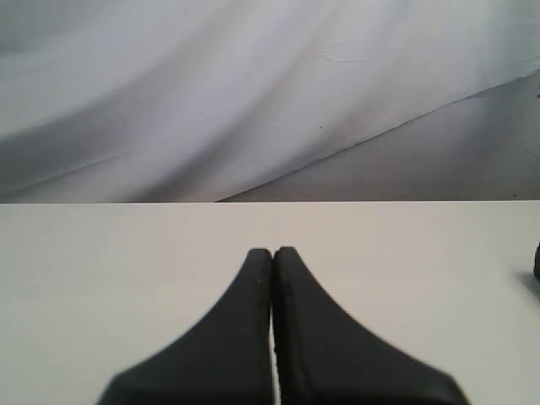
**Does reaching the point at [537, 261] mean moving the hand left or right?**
right

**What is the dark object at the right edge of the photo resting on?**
The white table

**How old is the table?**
I can't tell the table's age from a photo.

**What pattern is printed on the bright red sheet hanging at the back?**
The sheet at the back isn't red or patterned; it is plain and whitish-grey.

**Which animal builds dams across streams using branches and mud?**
Beavers build dams from branches and mud.

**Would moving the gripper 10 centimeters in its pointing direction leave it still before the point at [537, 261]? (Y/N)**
Y

